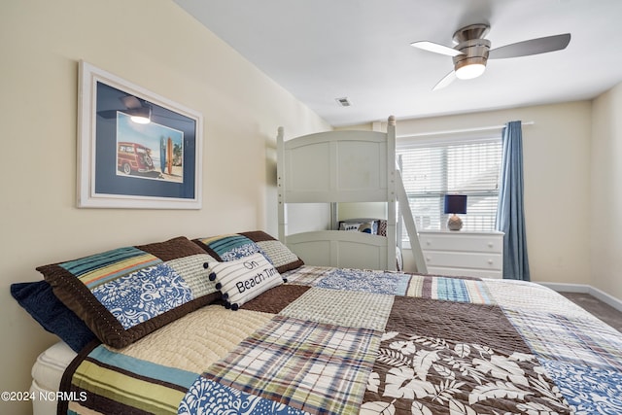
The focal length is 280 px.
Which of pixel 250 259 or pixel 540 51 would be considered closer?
pixel 250 259

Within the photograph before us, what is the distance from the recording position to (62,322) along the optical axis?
95cm

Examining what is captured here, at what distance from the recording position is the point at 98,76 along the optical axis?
1.29 m

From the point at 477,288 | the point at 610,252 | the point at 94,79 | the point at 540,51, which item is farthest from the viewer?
the point at 610,252

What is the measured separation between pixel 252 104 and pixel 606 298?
4377 millimetres

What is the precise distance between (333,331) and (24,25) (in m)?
1.65

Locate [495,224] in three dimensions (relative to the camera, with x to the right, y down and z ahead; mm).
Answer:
(2539, 241, 3865)

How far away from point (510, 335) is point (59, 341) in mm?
1727

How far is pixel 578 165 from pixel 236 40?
422 centimetres

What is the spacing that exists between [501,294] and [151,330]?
162 centimetres

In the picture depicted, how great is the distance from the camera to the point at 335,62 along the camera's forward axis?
2455 mm

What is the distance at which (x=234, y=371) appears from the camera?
2.60ft

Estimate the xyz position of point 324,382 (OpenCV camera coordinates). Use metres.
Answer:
(0.03, 0.46, 0.74)

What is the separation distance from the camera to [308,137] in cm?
266

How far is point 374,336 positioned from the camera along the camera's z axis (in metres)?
0.99

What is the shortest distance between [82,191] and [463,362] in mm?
1596

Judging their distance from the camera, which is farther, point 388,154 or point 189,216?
point 388,154

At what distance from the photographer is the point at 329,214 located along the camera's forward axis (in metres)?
4.31

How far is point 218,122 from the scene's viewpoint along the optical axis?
208cm

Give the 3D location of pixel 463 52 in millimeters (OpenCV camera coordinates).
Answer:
(1083, -1100, 1996)

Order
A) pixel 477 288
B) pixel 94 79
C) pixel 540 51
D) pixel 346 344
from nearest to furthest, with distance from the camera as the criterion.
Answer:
pixel 346 344 → pixel 94 79 → pixel 477 288 → pixel 540 51

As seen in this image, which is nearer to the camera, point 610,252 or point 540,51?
point 540,51

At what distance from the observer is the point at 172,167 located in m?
1.70
